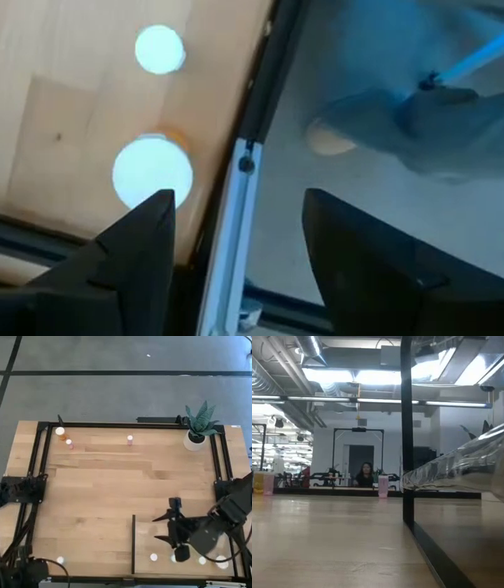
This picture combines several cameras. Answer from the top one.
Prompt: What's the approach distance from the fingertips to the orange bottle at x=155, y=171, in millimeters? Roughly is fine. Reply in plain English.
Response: 111 millimeters forward.

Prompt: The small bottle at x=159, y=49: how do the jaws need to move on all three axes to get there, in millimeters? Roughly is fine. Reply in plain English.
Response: Approximately 32 millimeters to the left, 26 millimeters up and 128 millimeters forward.

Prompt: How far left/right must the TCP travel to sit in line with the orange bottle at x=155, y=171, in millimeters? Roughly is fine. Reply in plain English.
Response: 35 millimeters to the left, more or less.

